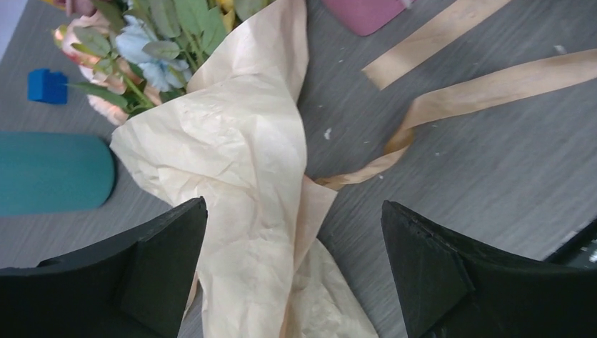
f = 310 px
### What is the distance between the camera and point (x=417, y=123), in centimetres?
~25.2 centimetres

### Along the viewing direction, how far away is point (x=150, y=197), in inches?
~14.8 inches

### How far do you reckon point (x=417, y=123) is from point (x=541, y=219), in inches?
~4.5 inches

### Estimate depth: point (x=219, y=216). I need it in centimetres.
~20.0 centimetres

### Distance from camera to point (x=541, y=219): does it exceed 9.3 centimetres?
yes

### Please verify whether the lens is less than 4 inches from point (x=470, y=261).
yes

